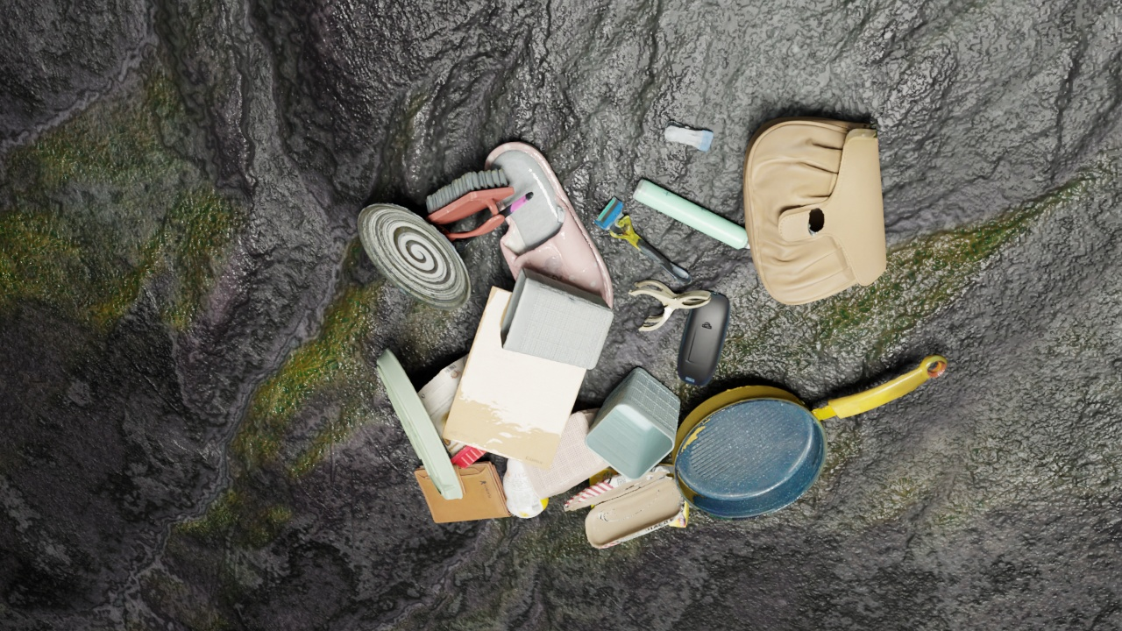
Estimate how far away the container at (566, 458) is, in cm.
110.2
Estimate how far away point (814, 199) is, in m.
0.83
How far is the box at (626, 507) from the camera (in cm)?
109.8
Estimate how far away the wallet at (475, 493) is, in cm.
123.7
